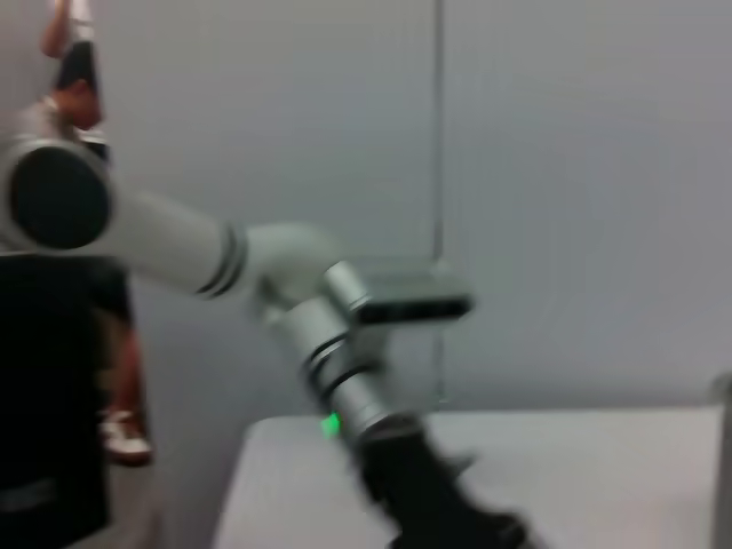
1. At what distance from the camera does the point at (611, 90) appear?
About 73.8 cm
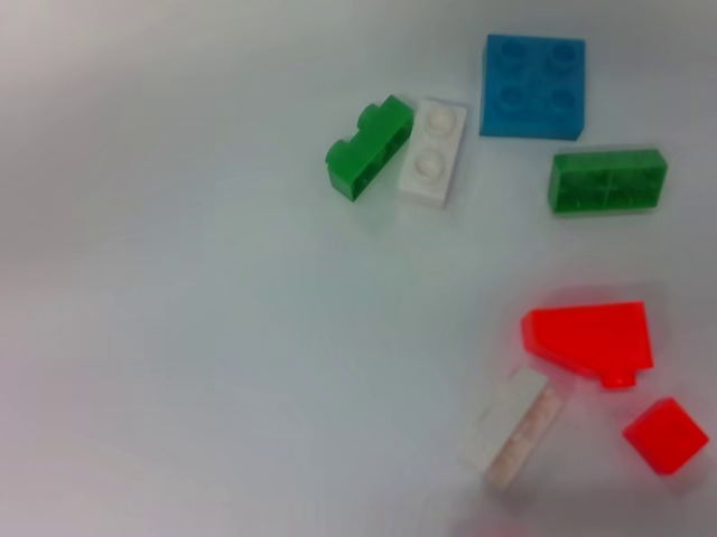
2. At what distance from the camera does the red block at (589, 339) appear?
About 19.4 cm
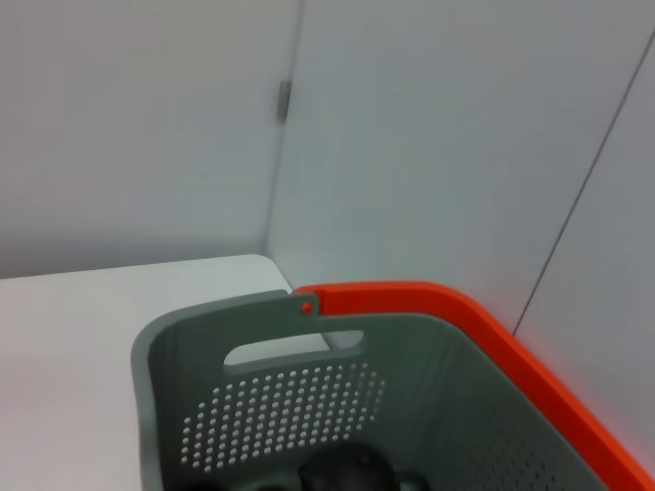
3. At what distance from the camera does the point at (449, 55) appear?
About 49.3 cm
